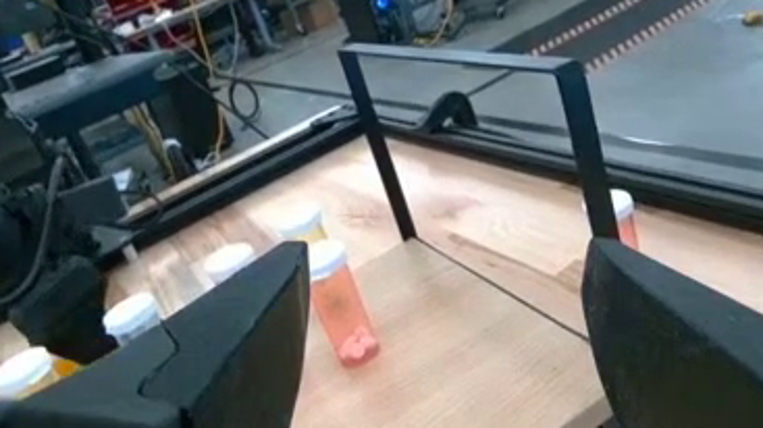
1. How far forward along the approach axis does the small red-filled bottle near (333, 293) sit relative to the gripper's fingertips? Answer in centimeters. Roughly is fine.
Something like 20 centimeters.
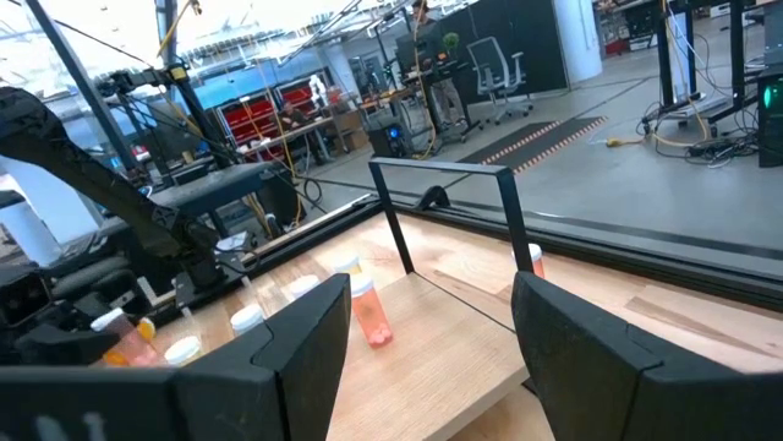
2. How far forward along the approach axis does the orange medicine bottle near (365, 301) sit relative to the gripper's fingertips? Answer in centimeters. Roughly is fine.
Something like 21 centimeters.
